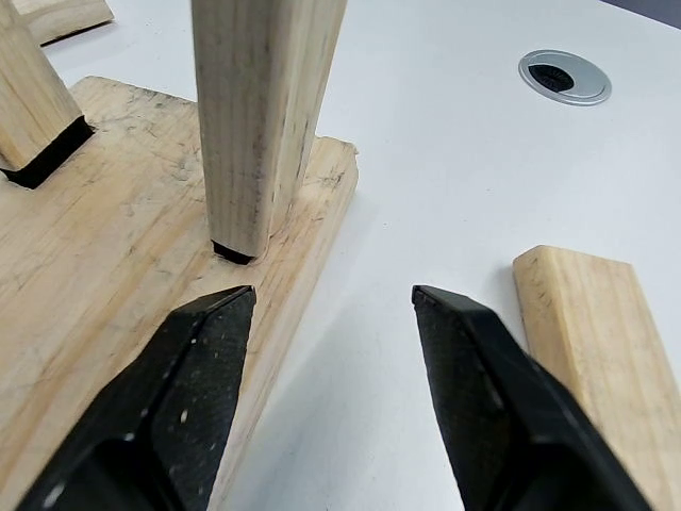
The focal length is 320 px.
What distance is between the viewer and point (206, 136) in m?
0.08

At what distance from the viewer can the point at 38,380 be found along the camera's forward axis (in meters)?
0.09

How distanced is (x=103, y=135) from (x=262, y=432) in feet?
0.46

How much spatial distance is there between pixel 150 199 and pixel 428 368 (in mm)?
118

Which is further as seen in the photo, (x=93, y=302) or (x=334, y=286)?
(x=334, y=286)

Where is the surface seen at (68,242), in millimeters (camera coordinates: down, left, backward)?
(-12, 95, -115)

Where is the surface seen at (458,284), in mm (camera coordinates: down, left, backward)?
(4, -54, -143)

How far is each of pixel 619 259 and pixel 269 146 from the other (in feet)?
0.56

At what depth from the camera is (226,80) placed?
6.9 centimetres

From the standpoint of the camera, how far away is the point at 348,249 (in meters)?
0.15

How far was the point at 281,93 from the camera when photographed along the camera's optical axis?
0.230 feet

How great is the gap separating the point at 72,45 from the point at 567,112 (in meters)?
0.33

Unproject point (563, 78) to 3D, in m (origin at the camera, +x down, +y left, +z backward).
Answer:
(-0.134, -0.154, -0.218)

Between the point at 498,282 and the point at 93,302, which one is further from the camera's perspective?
the point at 498,282

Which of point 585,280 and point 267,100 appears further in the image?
point 585,280

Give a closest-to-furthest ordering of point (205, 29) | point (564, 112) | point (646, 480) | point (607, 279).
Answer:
1. point (205, 29)
2. point (646, 480)
3. point (607, 279)
4. point (564, 112)

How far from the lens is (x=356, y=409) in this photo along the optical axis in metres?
0.12

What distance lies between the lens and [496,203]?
166 millimetres

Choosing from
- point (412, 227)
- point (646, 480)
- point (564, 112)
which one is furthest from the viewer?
point (564, 112)

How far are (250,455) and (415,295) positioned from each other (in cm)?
7.6

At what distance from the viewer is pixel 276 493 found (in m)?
0.10

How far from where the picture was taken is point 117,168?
132mm

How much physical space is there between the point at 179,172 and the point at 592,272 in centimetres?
16.5
